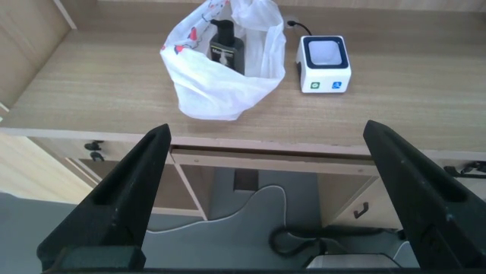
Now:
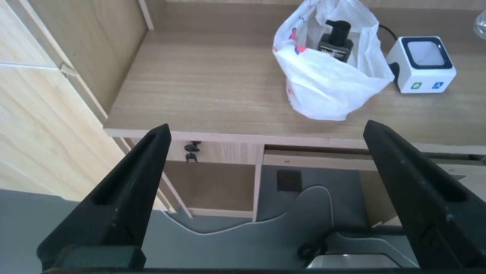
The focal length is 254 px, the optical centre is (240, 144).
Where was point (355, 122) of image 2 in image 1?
[249, 122]
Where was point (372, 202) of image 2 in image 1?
[323, 202]
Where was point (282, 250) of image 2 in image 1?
[231, 249]
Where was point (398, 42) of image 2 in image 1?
[301, 41]
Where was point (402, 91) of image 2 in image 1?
[303, 91]
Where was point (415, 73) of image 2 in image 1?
[311, 72]
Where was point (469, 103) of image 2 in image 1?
[369, 103]
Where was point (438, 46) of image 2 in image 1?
[339, 45]
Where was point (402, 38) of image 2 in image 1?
[304, 37]
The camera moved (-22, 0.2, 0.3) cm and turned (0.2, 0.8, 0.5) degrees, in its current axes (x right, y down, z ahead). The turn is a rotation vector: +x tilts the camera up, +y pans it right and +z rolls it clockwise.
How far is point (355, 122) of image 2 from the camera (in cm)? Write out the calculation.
Same point in image 1: (249, 122)
Lens distortion: small
Without the rotation = (249, 122) rotated by (-0.2, -0.8, -0.5) degrees = (245, 123)
Parallax in x = 245 - 355 = -110 px
Pixels from centre = 245 - 240 = 5 px
Depth = (focal length * move right - pixels from centre * move ahead) / parallax = (254 * (-22) - 5 * 0.3) / (-110) = (-5588 - 1.5) / (-110) = -5589.5 / (-110) = 50.8 cm
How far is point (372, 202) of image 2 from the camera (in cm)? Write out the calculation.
Same point in image 1: (323, 202)
Lens distortion: small
Without the rotation = (323, 202) rotated by (-0.2, -0.8, -0.5) degrees = (320, 202)
Parallax in x = 320 - 372 = -52 px
Pixels from centre = 320 - 240 = 80 px
Depth = (focal length * move right - pixels from centre * move ahead) / parallax = (254 * (-22) - 80 * 0.3) / (-52) = (-5588 - 24) / (-52) = -5612 / (-52) = 107.9 cm
